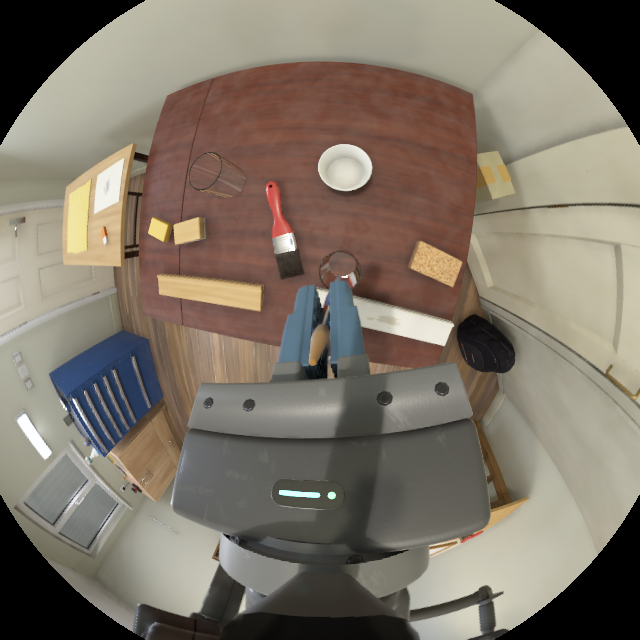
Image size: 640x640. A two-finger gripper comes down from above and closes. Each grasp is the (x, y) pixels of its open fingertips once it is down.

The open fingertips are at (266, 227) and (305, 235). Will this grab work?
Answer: Yes

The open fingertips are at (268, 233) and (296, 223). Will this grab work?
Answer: Yes

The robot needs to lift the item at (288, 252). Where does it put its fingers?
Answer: [[269, 231], [296, 223]]

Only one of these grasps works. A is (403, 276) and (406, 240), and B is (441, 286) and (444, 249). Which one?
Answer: B

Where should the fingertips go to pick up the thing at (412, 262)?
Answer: [[427, 281], [440, 246]]

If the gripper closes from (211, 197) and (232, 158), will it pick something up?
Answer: Yes

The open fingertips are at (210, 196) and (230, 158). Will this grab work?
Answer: Yes

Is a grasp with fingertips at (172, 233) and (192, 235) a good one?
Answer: No

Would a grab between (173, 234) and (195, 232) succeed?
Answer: No

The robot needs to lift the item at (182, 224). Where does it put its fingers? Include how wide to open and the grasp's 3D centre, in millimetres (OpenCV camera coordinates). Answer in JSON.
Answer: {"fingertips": [[191, 217], [192, 245]], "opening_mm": 75, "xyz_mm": [-326, -225, 462]}

